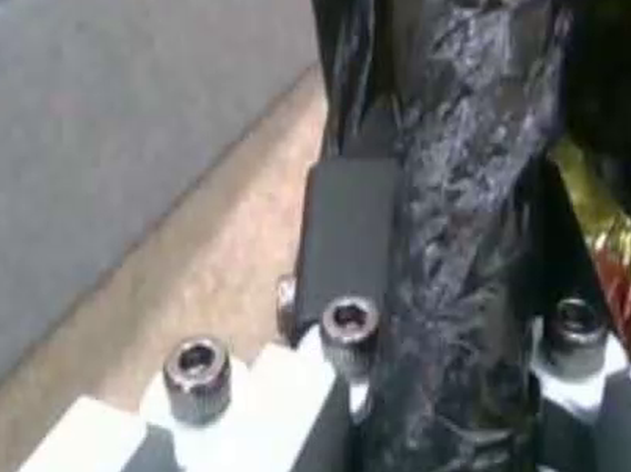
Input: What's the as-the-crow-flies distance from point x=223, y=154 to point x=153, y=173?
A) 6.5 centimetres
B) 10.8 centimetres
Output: A
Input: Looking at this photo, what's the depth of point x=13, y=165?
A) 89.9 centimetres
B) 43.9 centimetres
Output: B
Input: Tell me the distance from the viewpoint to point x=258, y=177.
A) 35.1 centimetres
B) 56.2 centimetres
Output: B
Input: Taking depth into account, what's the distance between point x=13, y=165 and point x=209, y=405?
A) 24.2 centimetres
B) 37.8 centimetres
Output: B
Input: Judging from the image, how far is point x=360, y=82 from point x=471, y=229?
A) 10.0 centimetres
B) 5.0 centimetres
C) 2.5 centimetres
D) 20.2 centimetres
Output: B
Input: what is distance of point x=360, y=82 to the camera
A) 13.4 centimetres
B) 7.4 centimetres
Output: A
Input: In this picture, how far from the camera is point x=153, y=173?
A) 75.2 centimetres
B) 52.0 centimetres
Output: B
